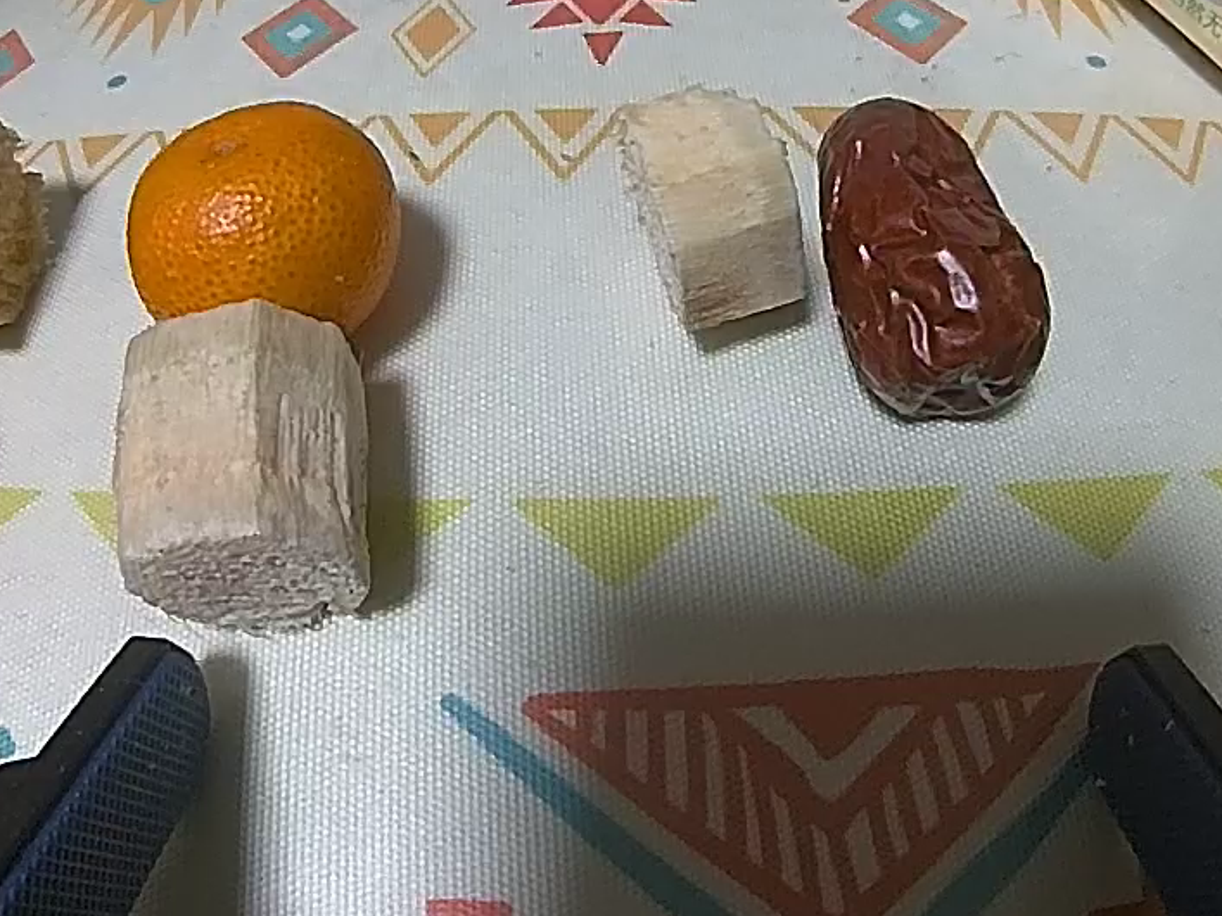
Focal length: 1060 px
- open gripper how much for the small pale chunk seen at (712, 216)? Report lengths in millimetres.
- 19 mm
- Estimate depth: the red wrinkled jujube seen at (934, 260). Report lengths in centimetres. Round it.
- 12 cm
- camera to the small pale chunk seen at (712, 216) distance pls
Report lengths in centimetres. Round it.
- 12 cm
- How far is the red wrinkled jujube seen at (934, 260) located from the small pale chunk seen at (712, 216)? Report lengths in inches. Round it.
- 1 in
